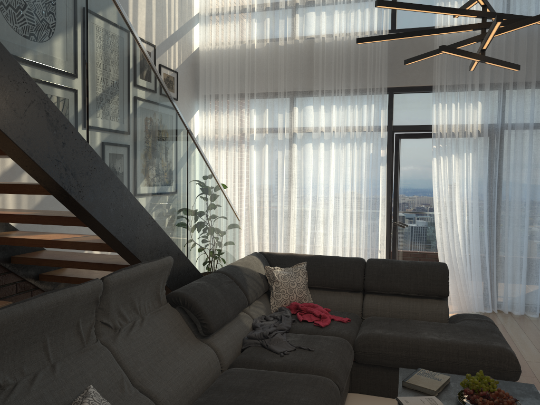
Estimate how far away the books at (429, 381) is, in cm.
250.4
